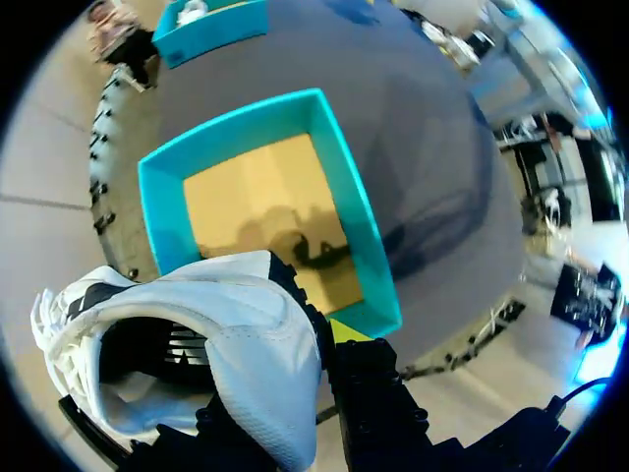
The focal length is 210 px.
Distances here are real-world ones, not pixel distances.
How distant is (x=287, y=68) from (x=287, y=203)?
0.35m

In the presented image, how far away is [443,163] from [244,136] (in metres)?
0.45

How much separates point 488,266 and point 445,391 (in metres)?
1.15

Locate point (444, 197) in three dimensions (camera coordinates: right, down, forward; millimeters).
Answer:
(315, -104, 418)

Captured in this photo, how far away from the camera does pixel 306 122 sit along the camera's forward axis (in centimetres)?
33.5

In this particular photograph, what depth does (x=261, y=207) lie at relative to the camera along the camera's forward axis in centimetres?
37.6

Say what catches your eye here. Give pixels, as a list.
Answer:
- white shoe (227, 335)

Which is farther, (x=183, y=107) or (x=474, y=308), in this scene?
(x=474, y=308)

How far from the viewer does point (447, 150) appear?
418 millimetres

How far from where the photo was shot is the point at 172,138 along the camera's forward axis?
1.171ft

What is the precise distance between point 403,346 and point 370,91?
2.037 ft

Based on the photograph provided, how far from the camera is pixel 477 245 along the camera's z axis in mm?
435

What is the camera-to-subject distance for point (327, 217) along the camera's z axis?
1.272 ft

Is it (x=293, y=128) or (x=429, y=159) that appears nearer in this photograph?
(x=293, y=128)

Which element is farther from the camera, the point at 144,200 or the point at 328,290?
the point at 328,290

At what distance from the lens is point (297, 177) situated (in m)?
0.38

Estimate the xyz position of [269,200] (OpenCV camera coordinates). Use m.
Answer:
(-0.080, -0.076, 0.377)

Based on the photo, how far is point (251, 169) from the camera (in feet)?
1.22
